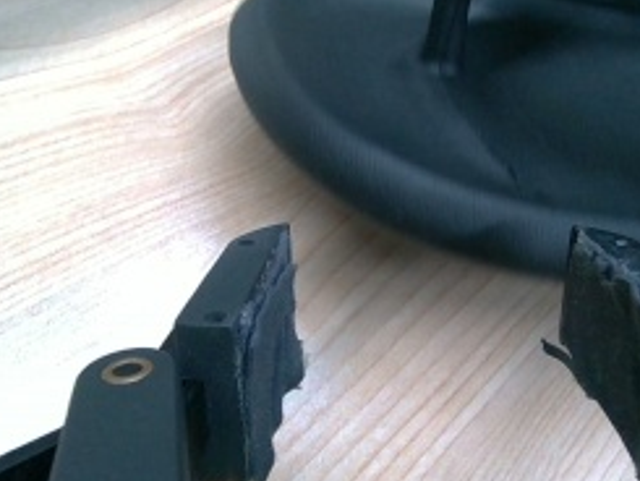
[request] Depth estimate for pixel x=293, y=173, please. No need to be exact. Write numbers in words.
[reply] seventeen centimetres
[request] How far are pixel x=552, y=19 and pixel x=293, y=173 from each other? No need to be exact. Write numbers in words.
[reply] ten centimetres
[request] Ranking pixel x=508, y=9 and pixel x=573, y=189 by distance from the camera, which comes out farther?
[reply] pixel x=508, y=9
